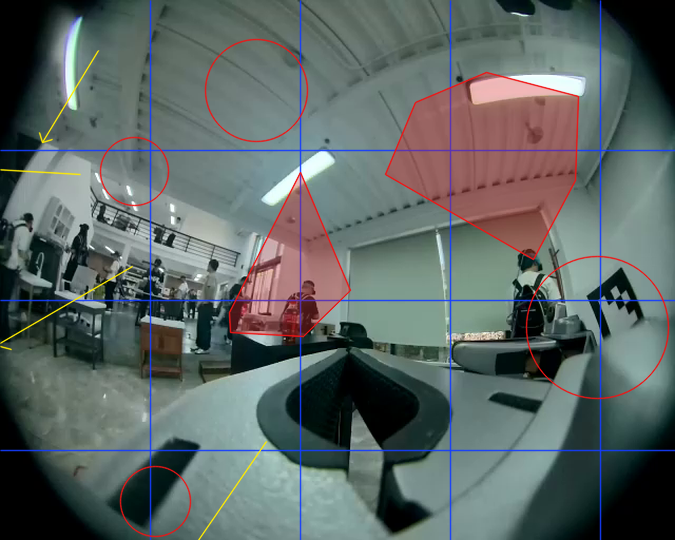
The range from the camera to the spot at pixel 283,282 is 3.98 m.
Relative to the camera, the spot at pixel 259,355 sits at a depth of 0.45 m.
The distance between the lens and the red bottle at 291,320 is 0.59 m.
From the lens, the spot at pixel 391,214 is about 2.67 m away.
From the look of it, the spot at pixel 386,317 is 2.52 m from the camera.
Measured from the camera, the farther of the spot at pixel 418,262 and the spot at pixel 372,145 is the spot at pixel 418,262.
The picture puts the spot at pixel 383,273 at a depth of 2.74 m.
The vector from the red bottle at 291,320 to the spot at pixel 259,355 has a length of 0.18 m.
